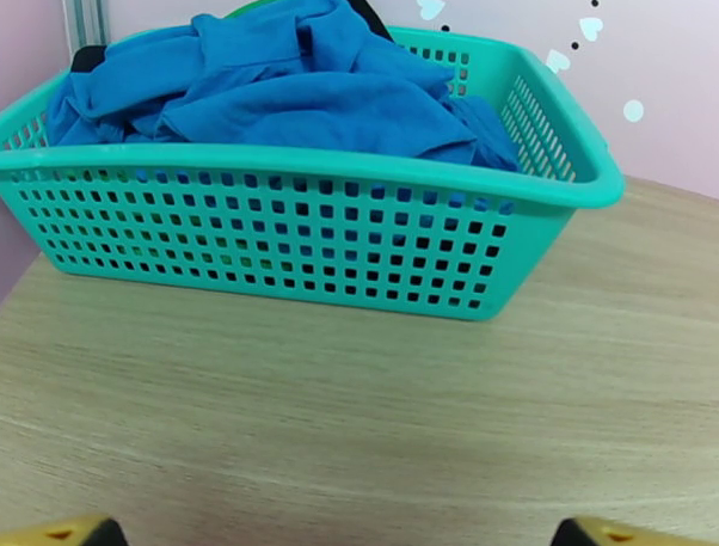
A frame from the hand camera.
Which sits in front relative to the camera, the spot at (584, 523) or the spot at (317, 410)?
the spot at (584, 523)
Give me the range from the camera to the spot at (221, 215).
22 centimetres
between the spot at (557, 28) and the spot at (342, 443) which is further from camera
the spot at (557, 28)
Find the depth of the spot at (578, 178).
21 centimetres
Between the spot at (578, 178) and the spot at (203, 517), how far is it?
22 centimetres
At what distance from the camera does the spot at (203, 517) appear?
18 centimetres
